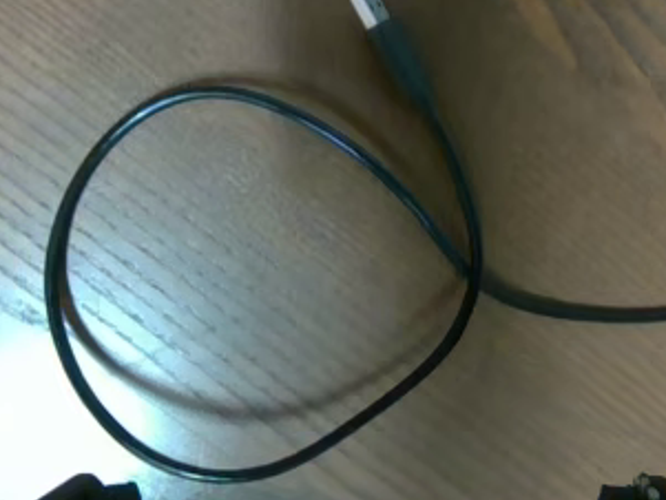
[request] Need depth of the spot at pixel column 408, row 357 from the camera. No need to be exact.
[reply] Measured from the camera, the spot at pixel column 408, row 357 is 27 cm away.
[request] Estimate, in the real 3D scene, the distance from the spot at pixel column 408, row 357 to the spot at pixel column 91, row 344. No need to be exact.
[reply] Straight-line distance, the spot at pixel column 408, row 357 to the spot at pixel column 91, row 344: 11 cm.
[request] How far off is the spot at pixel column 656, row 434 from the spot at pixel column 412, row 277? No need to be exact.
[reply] Between the spot at pixel column 412, row 277 and the spot at pixel column 656, row 434, the distance is 13 cm.
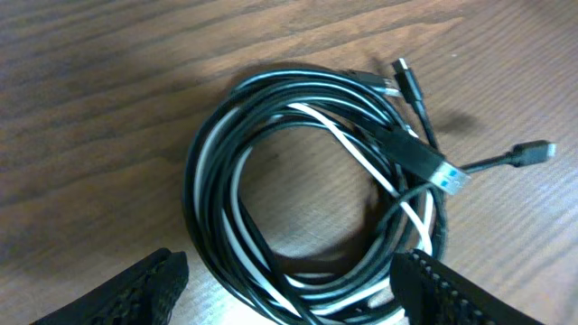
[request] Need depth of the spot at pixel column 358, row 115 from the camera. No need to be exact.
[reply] Measured from the camera, the spot at pixel column 358, row 115 is 15 cm away.
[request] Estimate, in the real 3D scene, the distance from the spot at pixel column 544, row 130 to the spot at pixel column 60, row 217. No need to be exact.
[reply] Straight-line distance, the spot at pixel column 544, row 130 to the spot at pixel column 60, row 217: 30 cm.
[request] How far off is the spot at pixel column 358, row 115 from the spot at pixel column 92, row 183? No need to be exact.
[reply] Between the spot at pixel column 92, row 183 and the spot at pixel column 358, row 115, the distance is 13 cm.
